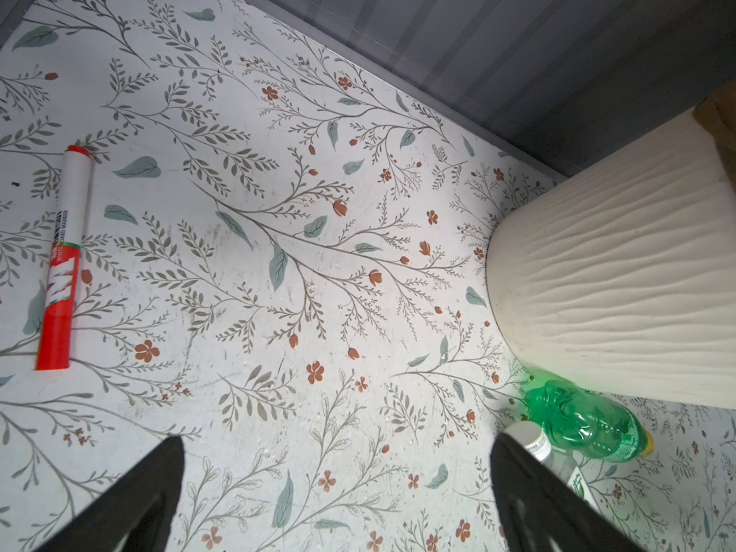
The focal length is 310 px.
[request] The green bottle located at (588, 424) lands on which side, left or right, if the image is flipped top-to-bottom?
[reply] right
[request] Of the two sideways gaps around the green bottle located at (588, 424), is the gap to the left border the smaller one?
[reply] no
